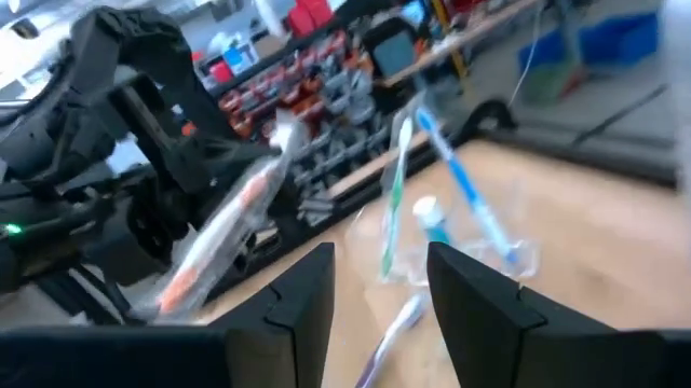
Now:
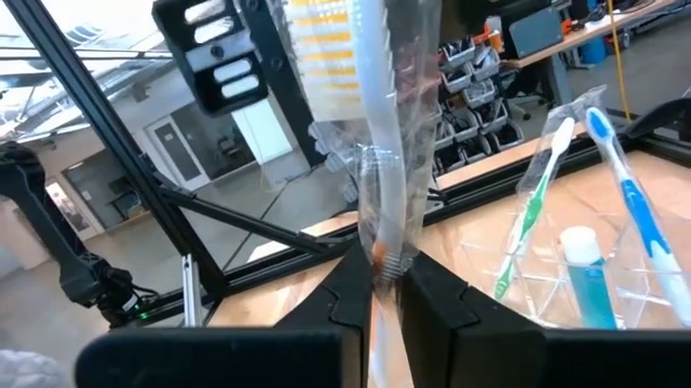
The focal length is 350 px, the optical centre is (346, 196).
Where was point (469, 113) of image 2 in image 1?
[354, 130]
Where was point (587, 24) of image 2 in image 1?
[433, 45]
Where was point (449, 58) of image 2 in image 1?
[326, 83]
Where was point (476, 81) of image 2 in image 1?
[354, 101]
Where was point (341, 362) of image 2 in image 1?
on the gripper
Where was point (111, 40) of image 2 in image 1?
out of view
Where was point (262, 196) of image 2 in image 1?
hidden
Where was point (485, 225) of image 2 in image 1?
[371, 219]
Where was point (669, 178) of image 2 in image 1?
[492, 156]
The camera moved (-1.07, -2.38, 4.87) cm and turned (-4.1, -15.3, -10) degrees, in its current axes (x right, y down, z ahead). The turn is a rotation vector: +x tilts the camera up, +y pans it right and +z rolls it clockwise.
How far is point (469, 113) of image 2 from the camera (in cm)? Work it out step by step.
Same point in image 1: (354, 130)
Lens distortion: small
Without the rotation = (354, 130) rotated by (4.1, 15.3, 10) degrees = (466, 111)
Parallax in x = 466 - 469 = -3 px, too small to triangulate
Estimated depth ≈ 207.3 cm
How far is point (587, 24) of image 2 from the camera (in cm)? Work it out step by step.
Same point in image 1: (433, 45)
Lens distortion: small
Without the rotation = (433, 45) rotated by (4.1, 15.3, 10) degrees = (580, 22)
Parallax in x = 580 - 587 = -7 px, too small to triangulate
Estimated depth ≈ 180.0 cm
